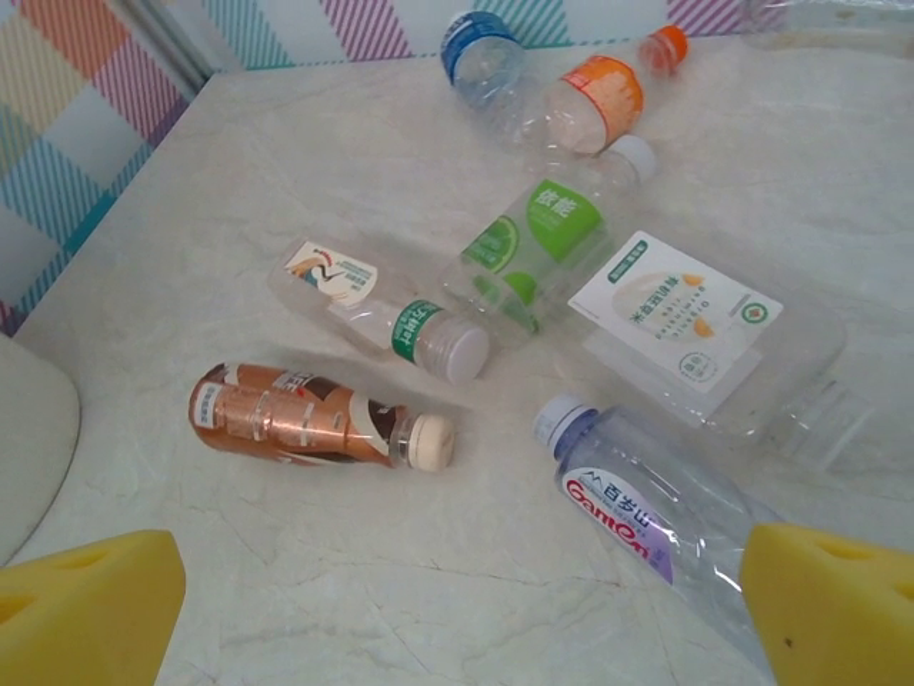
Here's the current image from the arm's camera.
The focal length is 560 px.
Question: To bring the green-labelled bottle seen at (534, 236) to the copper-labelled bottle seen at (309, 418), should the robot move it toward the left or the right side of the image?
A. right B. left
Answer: B

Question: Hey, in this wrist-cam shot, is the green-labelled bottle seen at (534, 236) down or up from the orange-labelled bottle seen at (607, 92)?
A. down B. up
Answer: A

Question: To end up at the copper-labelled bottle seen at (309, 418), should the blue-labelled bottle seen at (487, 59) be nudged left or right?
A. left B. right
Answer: A

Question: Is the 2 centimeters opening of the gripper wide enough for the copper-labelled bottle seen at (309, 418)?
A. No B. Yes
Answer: A

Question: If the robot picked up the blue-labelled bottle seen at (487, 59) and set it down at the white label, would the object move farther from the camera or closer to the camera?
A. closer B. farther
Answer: A

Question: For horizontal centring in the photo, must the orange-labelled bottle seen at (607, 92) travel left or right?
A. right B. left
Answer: B

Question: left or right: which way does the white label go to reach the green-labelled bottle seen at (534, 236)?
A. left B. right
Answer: A

